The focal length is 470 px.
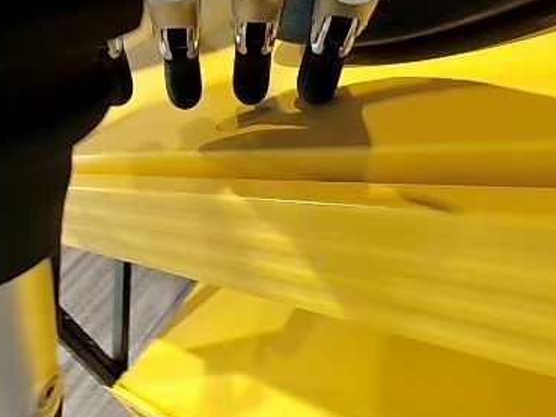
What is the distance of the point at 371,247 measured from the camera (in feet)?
0.421

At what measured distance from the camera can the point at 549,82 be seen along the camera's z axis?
139 mm

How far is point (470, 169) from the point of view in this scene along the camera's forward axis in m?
0.119

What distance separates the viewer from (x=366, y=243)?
12.8cm

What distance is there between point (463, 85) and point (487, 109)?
2.3 cm

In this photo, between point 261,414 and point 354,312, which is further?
point 261,414

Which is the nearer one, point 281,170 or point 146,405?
point 281,170

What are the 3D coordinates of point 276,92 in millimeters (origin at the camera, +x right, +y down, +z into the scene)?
(-1, -49, 198)

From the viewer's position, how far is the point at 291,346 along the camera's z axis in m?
0.528

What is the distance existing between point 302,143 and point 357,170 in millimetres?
23

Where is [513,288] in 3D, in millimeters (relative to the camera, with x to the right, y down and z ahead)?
(51, 17, 113)

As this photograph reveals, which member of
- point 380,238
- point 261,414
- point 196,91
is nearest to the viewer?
point 380,238

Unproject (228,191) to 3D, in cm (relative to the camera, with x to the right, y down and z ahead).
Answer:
(-1.6, -0.5, 15.3)

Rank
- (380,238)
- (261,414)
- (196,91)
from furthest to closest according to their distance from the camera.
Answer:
(261,414)
(196,91)
(380,238)

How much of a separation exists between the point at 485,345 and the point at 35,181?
0.364ft

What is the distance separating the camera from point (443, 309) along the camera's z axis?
0.414 ft

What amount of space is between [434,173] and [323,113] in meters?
0.054

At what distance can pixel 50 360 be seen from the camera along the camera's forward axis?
83 mm

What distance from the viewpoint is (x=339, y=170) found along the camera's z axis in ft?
0.451

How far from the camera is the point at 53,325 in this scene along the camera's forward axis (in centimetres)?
8.1

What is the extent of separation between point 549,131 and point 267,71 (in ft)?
0.289

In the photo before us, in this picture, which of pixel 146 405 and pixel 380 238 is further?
pixel 146 405
